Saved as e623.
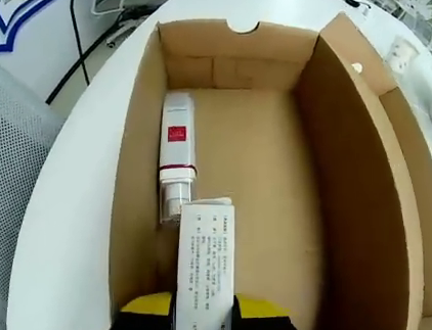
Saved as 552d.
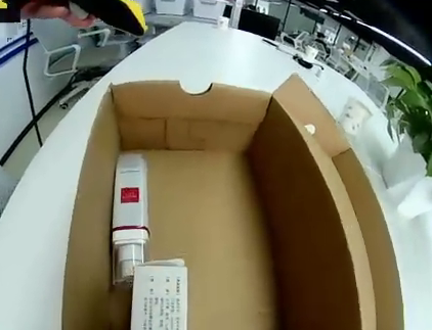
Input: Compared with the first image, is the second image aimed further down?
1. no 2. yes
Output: 1. no
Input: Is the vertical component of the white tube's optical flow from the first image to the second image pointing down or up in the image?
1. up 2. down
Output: 2. down
